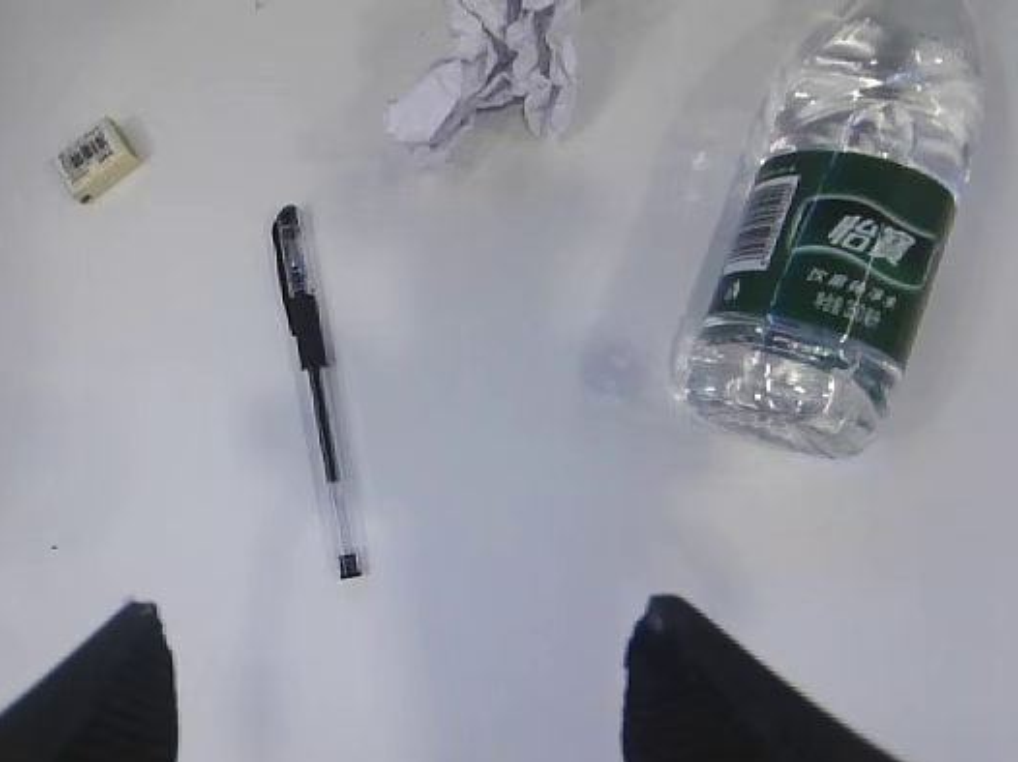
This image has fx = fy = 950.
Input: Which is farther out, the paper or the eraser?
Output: the eraser
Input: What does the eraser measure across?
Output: 3.3 centimeters
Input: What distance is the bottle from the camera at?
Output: 28.0 centimeters
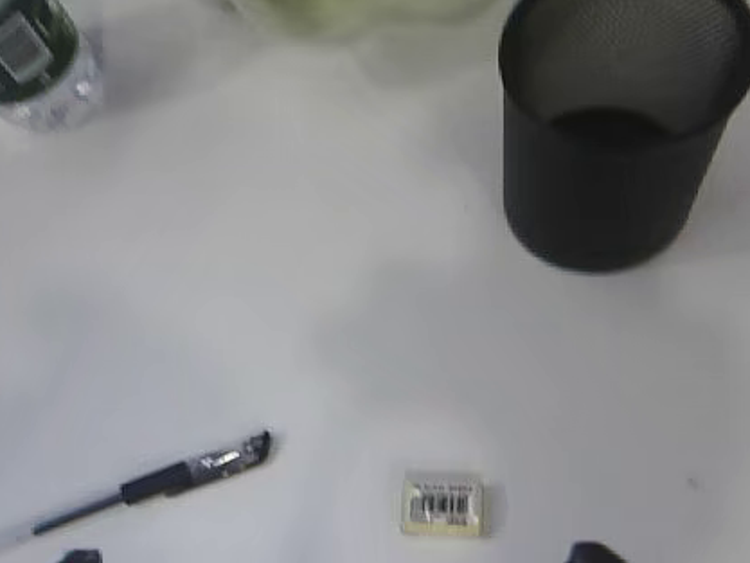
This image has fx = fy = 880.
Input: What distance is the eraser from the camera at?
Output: 35.3 centimeters
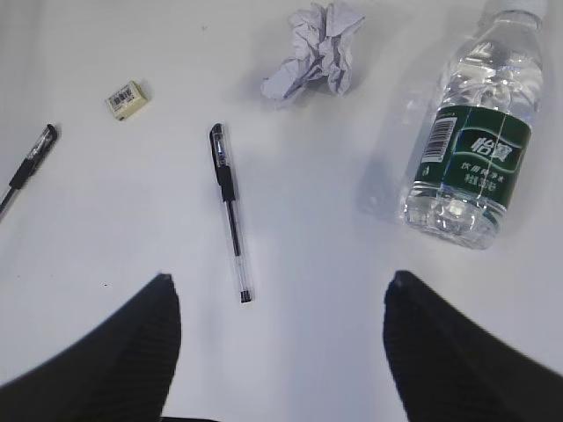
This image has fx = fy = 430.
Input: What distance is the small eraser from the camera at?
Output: 39.2 centimeters
